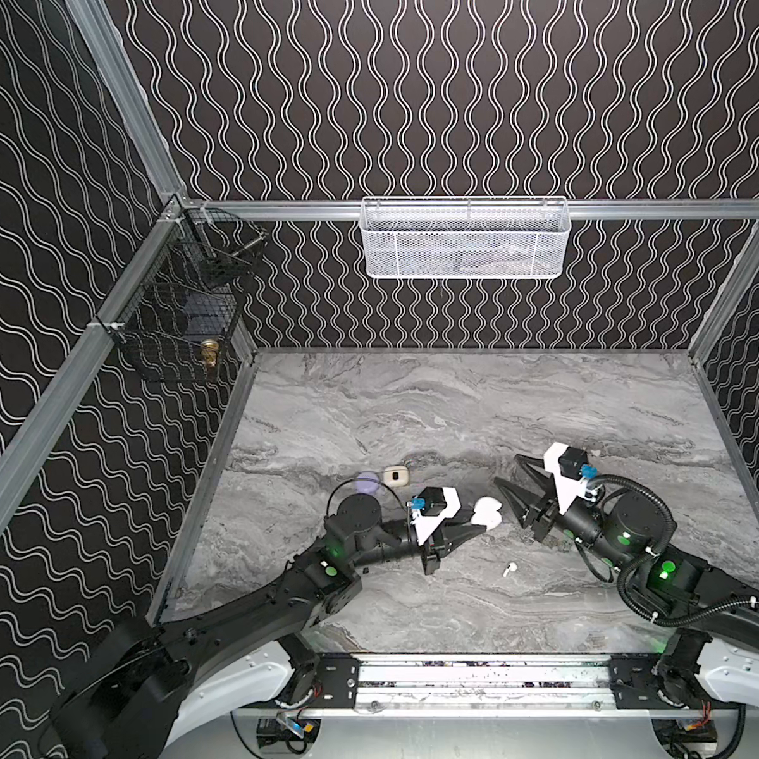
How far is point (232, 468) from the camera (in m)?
1.017
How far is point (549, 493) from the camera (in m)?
0.629
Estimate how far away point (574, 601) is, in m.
0.843
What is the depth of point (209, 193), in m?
0.948
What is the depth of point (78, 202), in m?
0.700
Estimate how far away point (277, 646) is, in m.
0.652
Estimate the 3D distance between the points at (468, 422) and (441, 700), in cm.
54.9
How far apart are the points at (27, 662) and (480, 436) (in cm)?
80.3
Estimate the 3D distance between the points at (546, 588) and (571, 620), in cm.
6.6
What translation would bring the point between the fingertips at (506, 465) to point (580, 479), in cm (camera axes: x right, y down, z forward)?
7.8, 0.2, -10.9
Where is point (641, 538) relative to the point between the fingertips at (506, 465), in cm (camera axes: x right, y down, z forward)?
13.3, 6.1, -15.9
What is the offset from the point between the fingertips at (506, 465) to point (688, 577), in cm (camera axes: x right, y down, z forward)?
20.2, 11.7, -12.9
